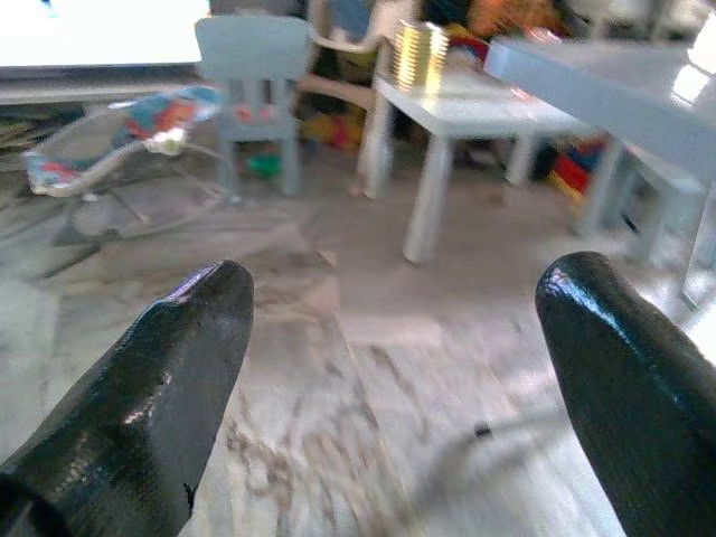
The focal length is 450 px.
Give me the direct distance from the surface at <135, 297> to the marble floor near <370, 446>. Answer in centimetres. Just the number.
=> 76.6
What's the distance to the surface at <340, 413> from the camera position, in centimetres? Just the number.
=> 99.0
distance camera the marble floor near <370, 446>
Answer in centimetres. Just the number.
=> 93.2
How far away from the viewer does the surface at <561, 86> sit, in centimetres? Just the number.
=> 49.0
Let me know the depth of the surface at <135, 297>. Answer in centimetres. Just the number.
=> 125.0
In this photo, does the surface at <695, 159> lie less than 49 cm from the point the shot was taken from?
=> Yes.
